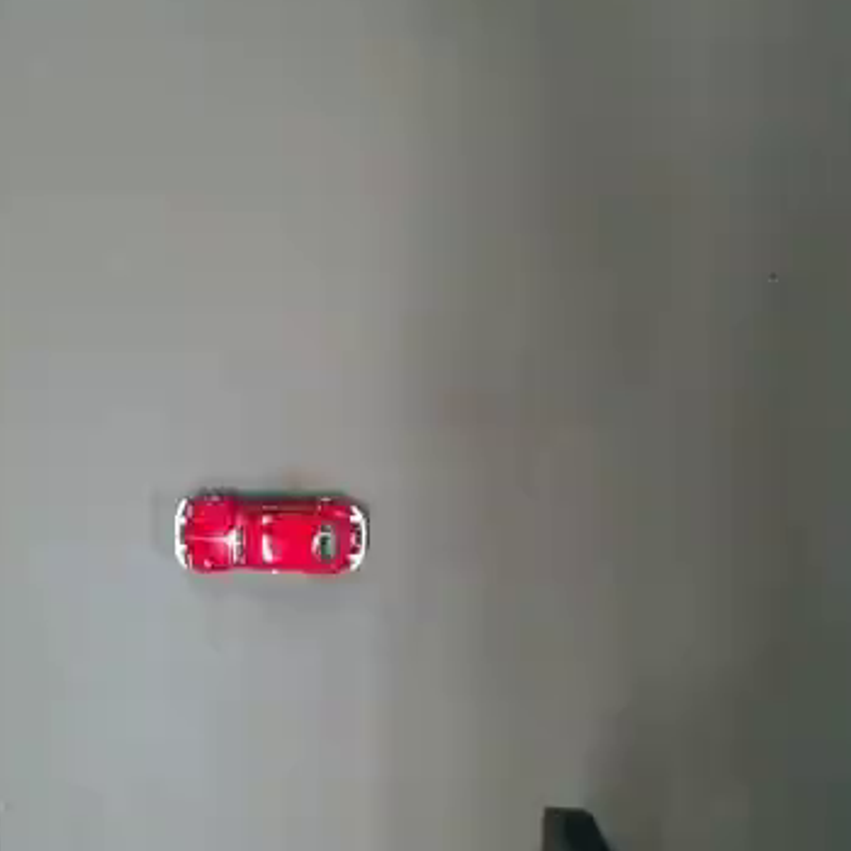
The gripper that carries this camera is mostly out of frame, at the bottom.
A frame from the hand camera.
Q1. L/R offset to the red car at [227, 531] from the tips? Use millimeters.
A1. Approximately 58 mm left.

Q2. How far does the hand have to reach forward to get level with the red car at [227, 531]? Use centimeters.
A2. The red car at [227, 531] is 41.5 cm ahead.

